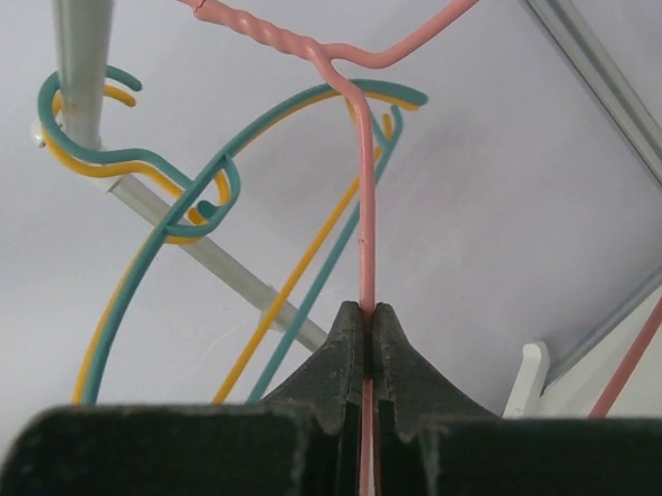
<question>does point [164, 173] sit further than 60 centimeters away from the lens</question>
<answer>no</answer>
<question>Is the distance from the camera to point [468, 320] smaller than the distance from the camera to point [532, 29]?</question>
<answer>no</answer>
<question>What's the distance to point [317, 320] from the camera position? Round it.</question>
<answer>Approximately 62 centimeters.</answer>
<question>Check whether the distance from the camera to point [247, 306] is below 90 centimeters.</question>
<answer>yes</answer>
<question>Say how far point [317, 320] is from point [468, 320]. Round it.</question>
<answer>About 20 centimeters.</answer>
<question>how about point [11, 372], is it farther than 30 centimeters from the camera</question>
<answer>yes</answer>
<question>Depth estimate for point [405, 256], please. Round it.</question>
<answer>About 60 centimeters.</answer>
